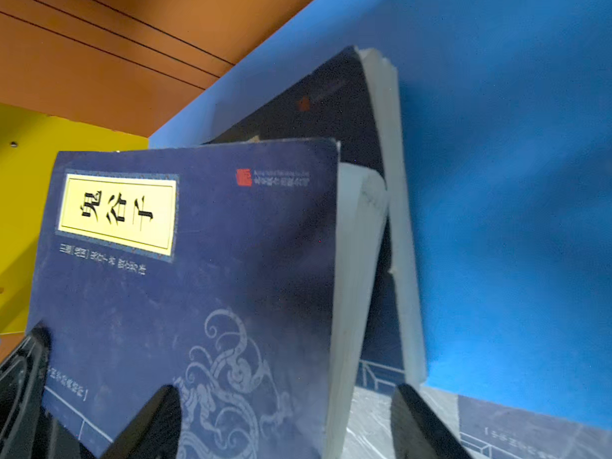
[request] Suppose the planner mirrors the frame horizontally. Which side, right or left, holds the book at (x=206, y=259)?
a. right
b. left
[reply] a. right
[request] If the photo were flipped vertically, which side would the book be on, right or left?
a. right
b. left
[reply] b. left
